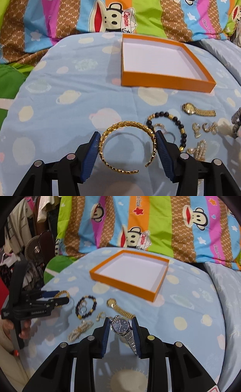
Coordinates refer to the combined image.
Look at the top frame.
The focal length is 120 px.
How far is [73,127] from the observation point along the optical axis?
15.6 centimetres

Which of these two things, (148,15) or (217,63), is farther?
(148,15)

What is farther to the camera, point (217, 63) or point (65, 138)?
point (217, 63)

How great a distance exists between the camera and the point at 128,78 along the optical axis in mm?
202

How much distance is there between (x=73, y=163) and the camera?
2.73 inches

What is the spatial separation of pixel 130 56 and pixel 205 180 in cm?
28.8

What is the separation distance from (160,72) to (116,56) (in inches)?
4.52

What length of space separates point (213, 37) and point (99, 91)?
2.425 ft

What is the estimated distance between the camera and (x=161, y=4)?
43.8 cm

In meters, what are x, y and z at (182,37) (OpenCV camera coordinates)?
(0.295, -0.302, 0.476)

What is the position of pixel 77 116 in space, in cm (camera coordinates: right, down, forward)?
(-6.3, 2.7, 16.9)

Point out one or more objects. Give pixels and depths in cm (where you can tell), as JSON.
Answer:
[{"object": "gold cuff bangle", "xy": [127, 147]}, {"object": "bed", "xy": [58, 116], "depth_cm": 16.7}]

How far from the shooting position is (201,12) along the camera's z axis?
47.4 centimetres

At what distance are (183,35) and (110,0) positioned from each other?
1.240 feet

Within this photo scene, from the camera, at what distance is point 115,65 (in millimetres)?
259

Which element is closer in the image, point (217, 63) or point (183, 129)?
point (183, 129)

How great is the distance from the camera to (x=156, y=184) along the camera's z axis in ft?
0.364

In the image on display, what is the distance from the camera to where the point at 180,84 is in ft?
0.685
